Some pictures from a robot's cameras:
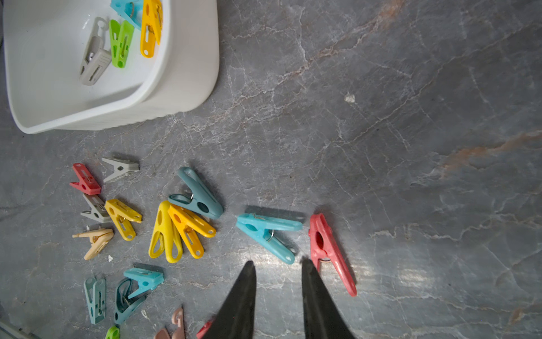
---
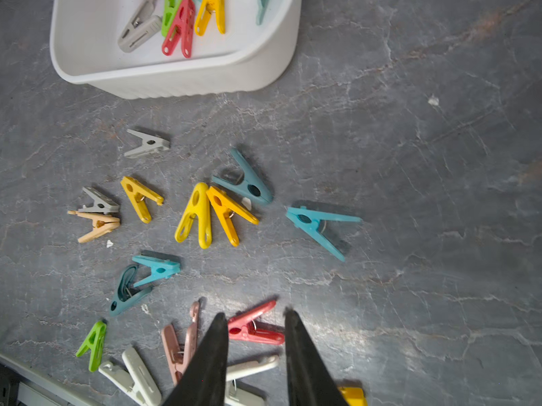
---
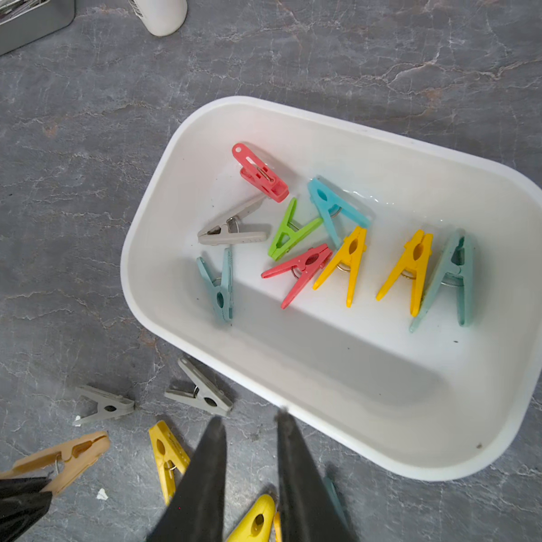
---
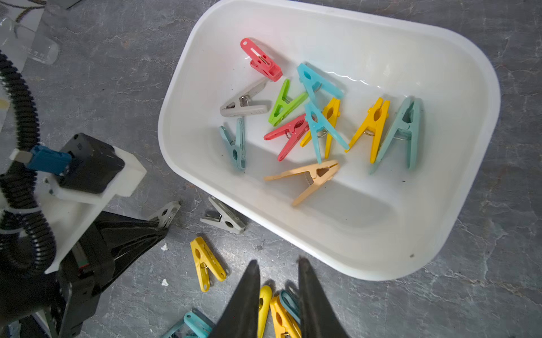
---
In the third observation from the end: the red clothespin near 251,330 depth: 20cm
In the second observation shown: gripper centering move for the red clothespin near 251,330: left: 0cm and down: 10cm
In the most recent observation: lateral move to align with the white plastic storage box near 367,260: right: 6cm
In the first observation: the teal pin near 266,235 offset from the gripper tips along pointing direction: 5cm
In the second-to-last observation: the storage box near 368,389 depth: 22cm
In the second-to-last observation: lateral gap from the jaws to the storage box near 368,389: right: 9cm
